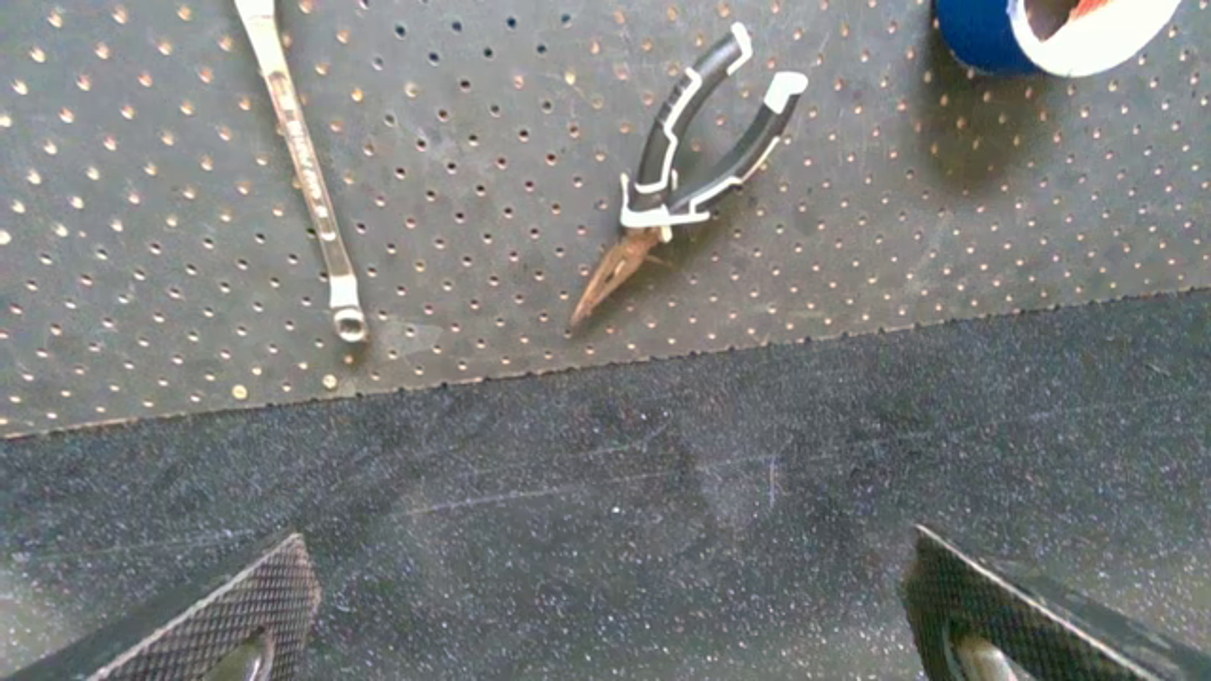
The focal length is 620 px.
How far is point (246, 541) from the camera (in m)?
0.28
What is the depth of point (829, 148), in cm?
33.7
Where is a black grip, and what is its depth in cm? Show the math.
Position in the image: (695, 197)
Endpoints: (687, 212), (805, 76)
Size in the image = sqrt((805 - 687)**2 + (212 - 76)**2) = 180 px
Real size ~ 8.0 cm
Depth = focal length * real size / size in the image = 620 * 8.0 / 180 = 27.6 cm
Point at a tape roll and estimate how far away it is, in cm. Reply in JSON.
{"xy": [1070, 38], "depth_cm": 29.8}
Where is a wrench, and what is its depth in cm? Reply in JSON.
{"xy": [267, 57], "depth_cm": 26.7}
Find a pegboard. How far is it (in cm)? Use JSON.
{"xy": [965, 195], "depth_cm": 36.3}
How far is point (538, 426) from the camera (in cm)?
33.9
